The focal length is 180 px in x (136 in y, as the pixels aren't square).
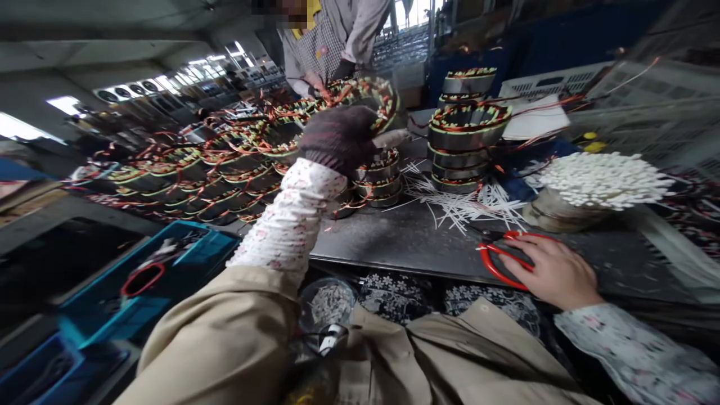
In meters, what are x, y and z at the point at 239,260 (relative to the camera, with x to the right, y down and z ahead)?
(-0.144, 0.092, 0.215)

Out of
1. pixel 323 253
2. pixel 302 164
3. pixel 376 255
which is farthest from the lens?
pixel 323 253

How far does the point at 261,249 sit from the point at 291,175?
0.124 m

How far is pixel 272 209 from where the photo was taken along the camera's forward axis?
0.723 ft

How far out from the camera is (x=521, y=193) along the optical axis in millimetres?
361

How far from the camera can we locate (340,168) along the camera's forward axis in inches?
8.16

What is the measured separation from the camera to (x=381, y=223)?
0.429 metres

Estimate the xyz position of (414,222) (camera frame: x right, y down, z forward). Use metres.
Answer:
(0.132, 0.058, 0.407)

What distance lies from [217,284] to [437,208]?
1.380ft

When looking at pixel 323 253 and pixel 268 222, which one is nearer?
pixel 268 222

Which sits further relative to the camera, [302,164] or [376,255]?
[376,255]

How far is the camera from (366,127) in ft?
0.634

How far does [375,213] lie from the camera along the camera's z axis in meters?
0.457

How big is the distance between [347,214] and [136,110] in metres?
5.996

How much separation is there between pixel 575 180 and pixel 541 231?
155mm

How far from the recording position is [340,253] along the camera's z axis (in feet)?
1.306

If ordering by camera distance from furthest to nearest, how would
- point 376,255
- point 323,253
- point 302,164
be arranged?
point 323,253 > point 376,255 > point 302,164

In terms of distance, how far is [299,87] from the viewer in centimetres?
87.3

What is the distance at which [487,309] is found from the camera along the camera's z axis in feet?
1.195

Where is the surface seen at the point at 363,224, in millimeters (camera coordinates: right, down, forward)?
(16, 69, 440)

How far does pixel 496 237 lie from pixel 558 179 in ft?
0.522

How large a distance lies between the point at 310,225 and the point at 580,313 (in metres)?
0.363
